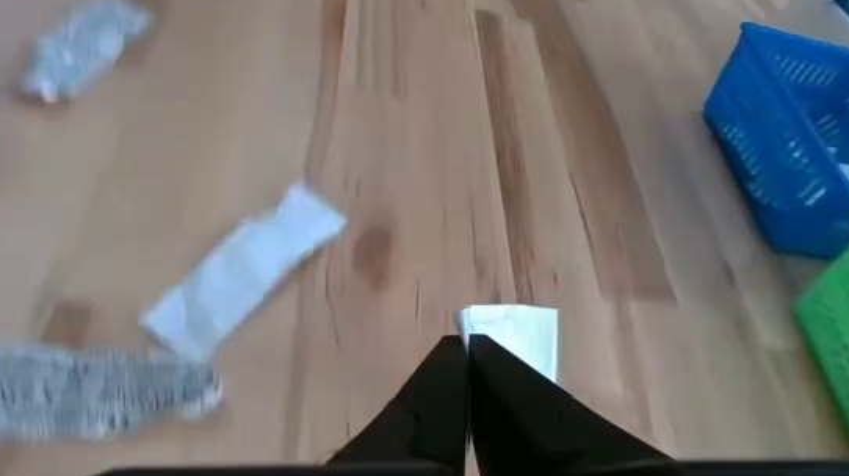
Quick question, how long is the long white packet at pixel <202, 307>? Use a full sentence.
Taking its longest dimension, the long white packet at pixel <202, 307> measures about 8.9 cm.
Please tell me the depth of the long white packet at pixel <202, 307> as seen from the camera. Use a full sentence.
Seen from the camera, the long white packet at pixel <202, 307> lies at a depth of 18.8 cm.
